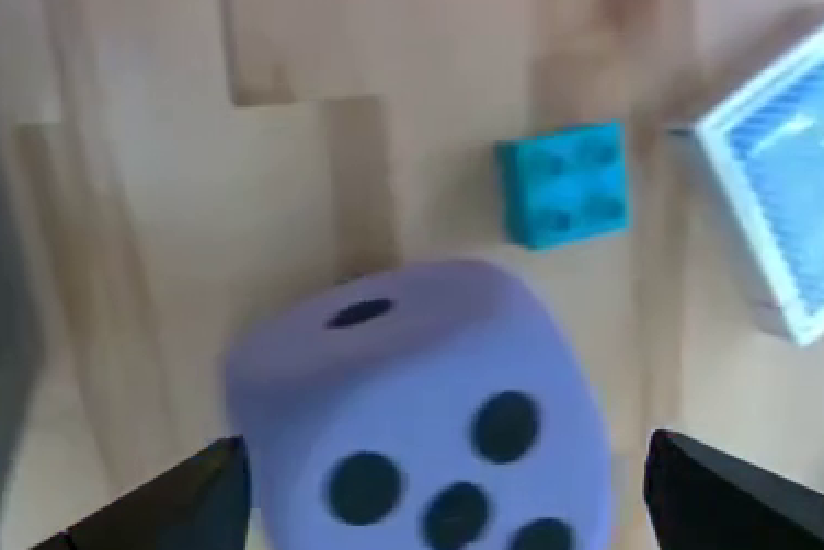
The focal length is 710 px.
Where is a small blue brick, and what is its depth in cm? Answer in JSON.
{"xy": [564, 165], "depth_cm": 20.2}
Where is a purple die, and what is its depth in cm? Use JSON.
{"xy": [417, 417], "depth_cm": 14.7}
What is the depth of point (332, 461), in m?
0.145
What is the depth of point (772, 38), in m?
0.229
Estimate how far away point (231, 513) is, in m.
0.095
